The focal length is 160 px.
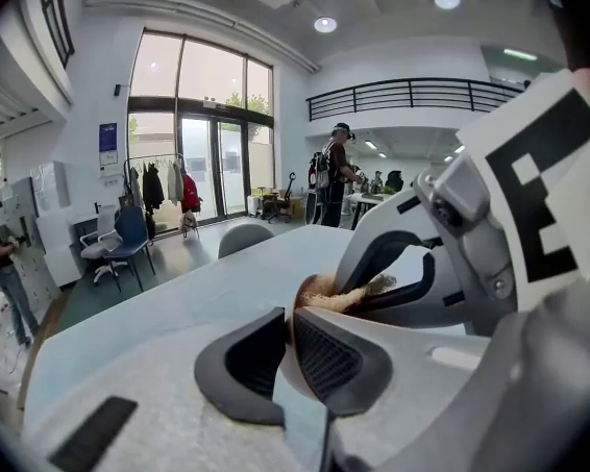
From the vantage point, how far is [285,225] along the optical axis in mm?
3376

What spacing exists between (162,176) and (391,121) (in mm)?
5271

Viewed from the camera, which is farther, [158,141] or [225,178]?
[225,178]

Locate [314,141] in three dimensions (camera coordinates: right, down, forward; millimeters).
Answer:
(663, -3147, 4713)

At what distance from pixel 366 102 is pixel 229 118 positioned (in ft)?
11.82

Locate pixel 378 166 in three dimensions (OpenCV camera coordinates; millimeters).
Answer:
(2704, -2212, 4460)

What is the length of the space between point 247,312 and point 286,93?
536.1 cm

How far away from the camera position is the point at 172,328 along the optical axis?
0.24 meters

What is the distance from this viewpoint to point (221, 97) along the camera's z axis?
2671 mm

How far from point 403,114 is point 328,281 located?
4.82 m

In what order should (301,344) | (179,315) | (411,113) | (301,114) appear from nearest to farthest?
1. (301,344)
2. (179,315)
3. (411,113)
4. (301,114)

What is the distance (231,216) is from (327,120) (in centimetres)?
397.3

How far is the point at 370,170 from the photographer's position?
4.66 m

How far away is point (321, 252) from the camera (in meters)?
0.56

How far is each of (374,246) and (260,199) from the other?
3.71 meters

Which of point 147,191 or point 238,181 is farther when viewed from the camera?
point 238,181

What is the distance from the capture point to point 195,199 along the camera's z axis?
8.296 ft

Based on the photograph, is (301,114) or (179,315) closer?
(179,315)

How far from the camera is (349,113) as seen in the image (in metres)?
3.60

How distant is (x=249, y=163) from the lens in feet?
12.13

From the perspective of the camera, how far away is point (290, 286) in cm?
39.0

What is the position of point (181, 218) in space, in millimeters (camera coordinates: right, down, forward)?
(-2097, -317, 2515)

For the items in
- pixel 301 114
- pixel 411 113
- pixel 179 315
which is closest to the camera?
pixel 179 315
